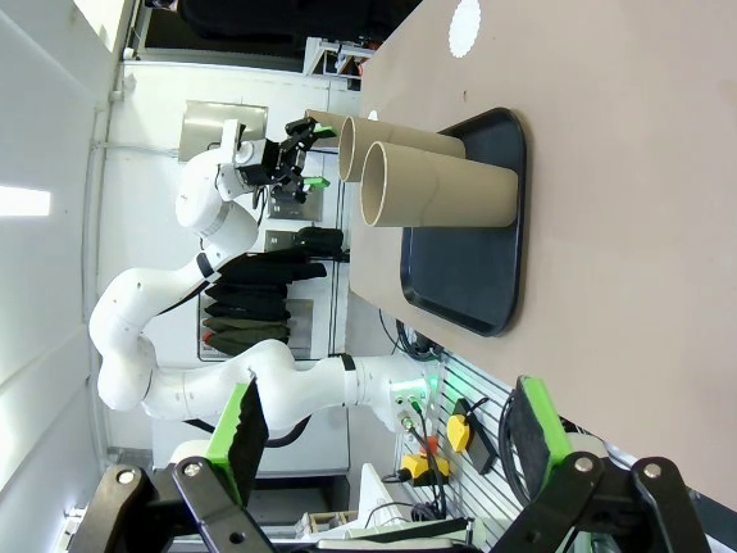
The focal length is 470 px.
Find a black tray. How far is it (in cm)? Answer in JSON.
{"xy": [459, 271], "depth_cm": 61.4}
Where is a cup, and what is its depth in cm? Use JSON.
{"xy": [414, 187], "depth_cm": 43.2}
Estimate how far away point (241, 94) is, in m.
4.084
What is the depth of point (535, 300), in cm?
45.4
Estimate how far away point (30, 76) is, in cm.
221.8
